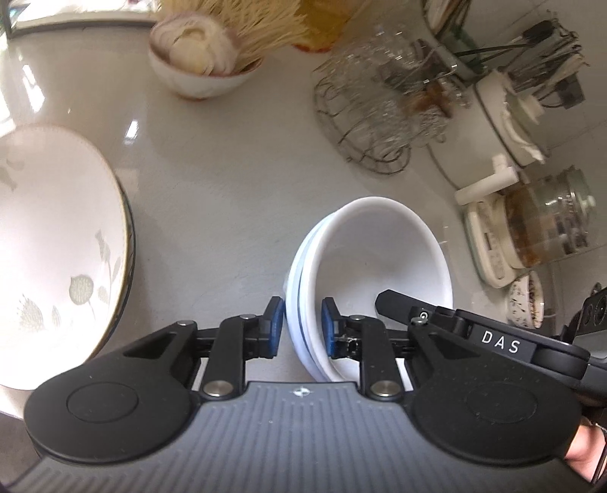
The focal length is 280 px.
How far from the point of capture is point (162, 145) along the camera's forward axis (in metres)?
0.23

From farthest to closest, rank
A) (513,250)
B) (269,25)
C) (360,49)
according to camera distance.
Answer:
(513,250), (360,49), (269,25)

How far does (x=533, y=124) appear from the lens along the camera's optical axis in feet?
1.04

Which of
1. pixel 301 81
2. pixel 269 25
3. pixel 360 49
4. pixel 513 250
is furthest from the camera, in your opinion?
pixel 513 250

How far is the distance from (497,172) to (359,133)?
22.4 cm

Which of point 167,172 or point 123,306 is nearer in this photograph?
point 123,306

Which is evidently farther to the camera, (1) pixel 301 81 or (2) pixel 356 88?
(1) pixel 301 81

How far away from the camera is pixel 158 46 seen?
17.5cm

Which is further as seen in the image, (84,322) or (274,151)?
(274,151)

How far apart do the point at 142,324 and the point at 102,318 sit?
48 mm

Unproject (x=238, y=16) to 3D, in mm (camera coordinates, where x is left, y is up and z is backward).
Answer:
(61, 207, -201)

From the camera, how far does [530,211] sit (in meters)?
0.37

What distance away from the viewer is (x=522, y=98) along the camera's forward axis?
0.33m

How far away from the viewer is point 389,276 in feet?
0.65

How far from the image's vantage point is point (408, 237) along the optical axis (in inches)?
7.03

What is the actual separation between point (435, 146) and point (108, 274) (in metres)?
0.49

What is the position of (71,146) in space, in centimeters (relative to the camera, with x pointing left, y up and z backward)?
(16.6, 6.5, -14.4)

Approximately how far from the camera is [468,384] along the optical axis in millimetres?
54

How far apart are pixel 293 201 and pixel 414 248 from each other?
14.0 centimetres

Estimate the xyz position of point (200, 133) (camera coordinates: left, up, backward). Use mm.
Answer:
(102, 103, -254)

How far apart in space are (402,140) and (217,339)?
0.937 ft

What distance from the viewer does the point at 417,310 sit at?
0.16 metres

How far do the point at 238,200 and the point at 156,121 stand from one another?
117mm
